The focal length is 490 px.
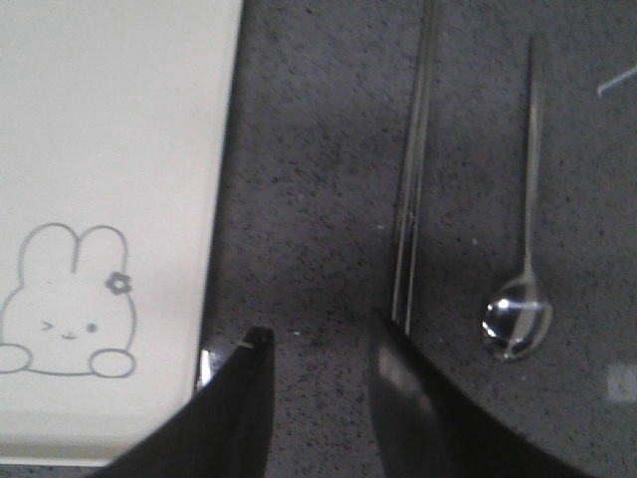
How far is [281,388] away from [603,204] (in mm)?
203

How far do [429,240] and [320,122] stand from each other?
0.277ft

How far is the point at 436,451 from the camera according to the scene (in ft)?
0.225

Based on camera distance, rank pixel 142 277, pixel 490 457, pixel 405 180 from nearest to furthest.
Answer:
pixel 490 457, pixel 142 277, pixel 405 180

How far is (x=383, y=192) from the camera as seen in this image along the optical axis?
0.259 m

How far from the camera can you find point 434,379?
3.42 inches

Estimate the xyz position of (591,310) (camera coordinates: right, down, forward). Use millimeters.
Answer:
(151, 45, 270)

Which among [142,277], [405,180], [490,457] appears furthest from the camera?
[405,180]

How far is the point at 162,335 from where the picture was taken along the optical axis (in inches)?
9.28

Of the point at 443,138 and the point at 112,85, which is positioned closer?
the point at 112,85

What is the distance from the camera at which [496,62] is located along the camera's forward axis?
0.900 ft

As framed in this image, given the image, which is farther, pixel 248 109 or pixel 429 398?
pixel 248 109

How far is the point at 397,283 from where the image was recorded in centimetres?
25.4

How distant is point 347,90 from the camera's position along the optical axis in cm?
26.1

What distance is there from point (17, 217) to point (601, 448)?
12.58 inches

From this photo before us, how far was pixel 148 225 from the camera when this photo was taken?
23.9cm

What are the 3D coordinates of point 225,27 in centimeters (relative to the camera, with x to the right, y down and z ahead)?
(-4.6, -10.2, 25.1)

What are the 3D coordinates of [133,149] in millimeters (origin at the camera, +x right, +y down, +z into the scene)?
(-89, -38, 241)

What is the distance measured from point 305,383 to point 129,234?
113 mm

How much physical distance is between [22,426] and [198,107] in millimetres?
170

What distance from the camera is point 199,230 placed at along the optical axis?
0.790ft

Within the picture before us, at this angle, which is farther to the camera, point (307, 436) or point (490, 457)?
point (307, 436)

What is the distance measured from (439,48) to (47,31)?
0.201 meters
